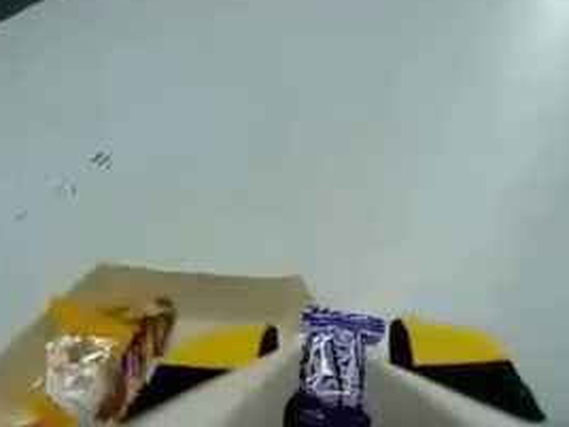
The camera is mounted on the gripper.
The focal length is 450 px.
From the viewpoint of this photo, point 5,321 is 10 inches away.
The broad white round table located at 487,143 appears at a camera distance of 12 inches.
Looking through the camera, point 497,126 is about 13 inches away.
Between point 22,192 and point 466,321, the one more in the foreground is point 466,321.
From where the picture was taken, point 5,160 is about 15 inches away.
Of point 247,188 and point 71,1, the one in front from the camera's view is point 247,188.
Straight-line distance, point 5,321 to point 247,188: 8 inches.
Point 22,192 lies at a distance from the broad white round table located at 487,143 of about 15 inches.
